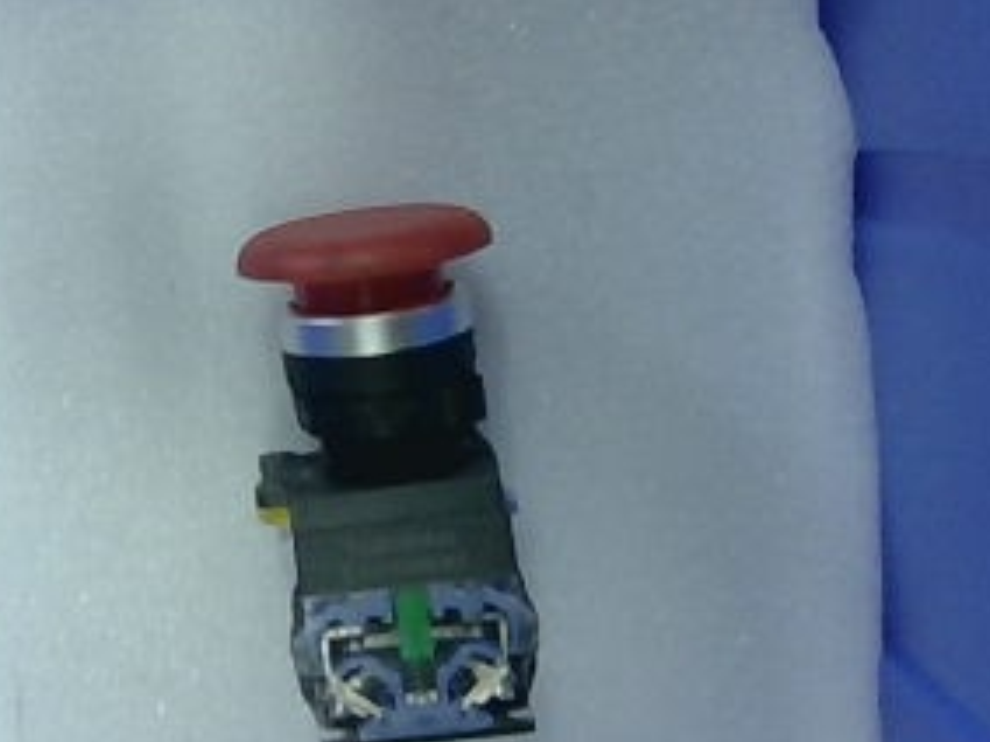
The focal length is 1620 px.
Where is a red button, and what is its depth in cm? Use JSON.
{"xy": [362, 260], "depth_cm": 22.9}
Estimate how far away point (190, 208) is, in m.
0.262
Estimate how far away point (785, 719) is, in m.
0.268
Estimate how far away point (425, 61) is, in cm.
25.9
